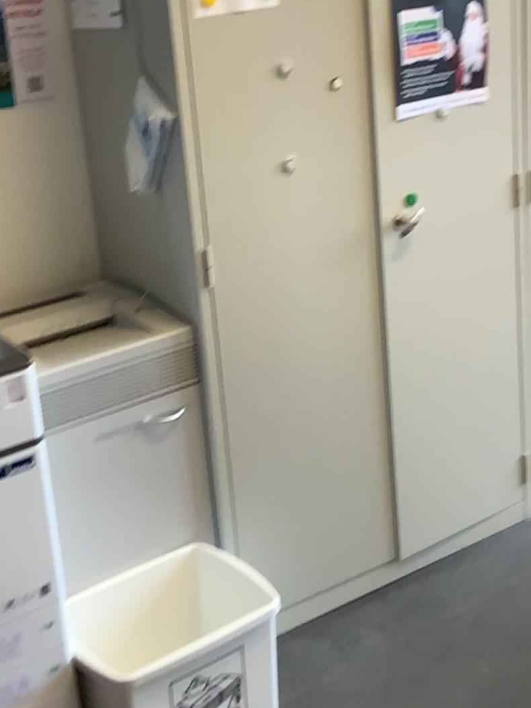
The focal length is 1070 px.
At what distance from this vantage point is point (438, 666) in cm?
255

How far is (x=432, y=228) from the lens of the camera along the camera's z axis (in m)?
2.67

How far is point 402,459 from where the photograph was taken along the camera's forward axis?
2.79 m

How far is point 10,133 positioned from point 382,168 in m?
0.90

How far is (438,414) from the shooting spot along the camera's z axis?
284 cm

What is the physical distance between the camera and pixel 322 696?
247 cm

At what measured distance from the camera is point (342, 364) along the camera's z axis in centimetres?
260

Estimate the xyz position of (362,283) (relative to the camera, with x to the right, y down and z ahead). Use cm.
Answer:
(23, -17, 257)

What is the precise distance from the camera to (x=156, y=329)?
238cm

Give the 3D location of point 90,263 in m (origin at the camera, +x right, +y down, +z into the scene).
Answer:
(-0.44, -0.23, 2.68)

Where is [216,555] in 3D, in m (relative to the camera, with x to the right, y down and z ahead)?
(-0.11, 0.45, 2.49)

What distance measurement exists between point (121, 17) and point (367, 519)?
139cm

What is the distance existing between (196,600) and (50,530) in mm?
401

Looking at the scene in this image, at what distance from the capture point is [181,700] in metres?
2.18

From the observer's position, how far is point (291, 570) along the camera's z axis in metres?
2.67
